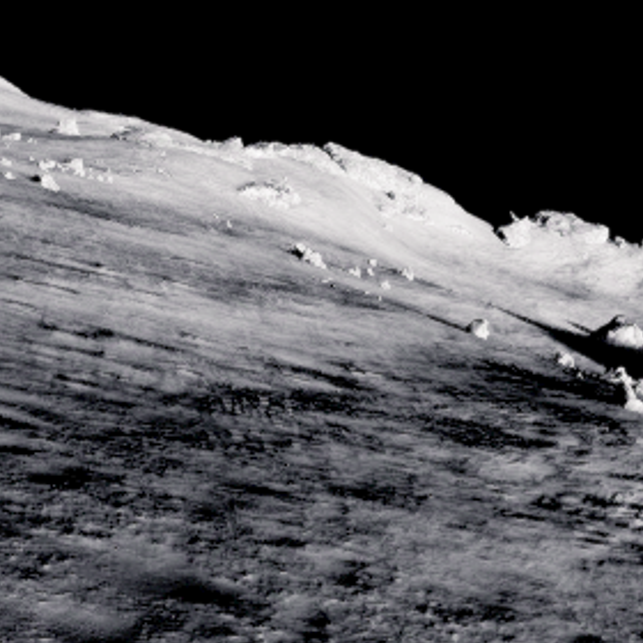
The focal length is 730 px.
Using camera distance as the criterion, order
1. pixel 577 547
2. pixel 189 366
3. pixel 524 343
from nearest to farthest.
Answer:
pixel 577 547 < pixel 189 366 < pixel 524 343

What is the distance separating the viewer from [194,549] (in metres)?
8.72

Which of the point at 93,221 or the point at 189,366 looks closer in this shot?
the point at 189,366

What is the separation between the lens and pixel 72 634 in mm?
6090

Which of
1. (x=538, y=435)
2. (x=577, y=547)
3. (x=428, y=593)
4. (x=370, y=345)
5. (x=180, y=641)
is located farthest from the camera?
(x=370, y=345)

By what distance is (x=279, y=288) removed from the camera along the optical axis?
42.6 m

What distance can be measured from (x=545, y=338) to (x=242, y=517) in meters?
63.7

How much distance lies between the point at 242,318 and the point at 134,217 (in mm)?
33563

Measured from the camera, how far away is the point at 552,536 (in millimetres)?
14532

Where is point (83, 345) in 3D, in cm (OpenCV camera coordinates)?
(-598, 65, 1806)

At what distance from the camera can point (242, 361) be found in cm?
2203

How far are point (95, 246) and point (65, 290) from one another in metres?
12.1

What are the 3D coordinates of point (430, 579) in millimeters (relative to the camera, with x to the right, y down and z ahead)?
(1504, 3636, 10123)

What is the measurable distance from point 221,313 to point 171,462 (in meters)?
18.5

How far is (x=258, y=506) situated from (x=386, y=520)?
244cm

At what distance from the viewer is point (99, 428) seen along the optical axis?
1235 cm

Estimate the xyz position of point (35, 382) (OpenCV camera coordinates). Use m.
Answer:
(-5.59, 1.22, 13.92)

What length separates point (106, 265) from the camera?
106ft

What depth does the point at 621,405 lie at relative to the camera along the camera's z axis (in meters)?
32.5

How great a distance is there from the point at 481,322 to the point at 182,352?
33.5m

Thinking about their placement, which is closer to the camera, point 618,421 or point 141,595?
point 141,595

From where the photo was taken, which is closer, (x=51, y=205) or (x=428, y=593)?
(x=428, y=593)

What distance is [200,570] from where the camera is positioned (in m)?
8.22
